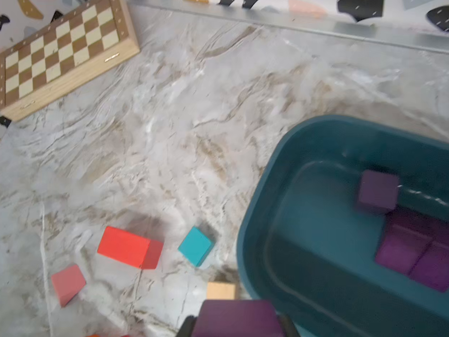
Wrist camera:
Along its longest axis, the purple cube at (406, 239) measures five centimetres.
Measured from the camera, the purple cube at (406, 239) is twenty centimetres away.
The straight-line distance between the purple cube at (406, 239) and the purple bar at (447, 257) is three centimetres.
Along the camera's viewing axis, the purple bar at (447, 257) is twenty centimetres out.
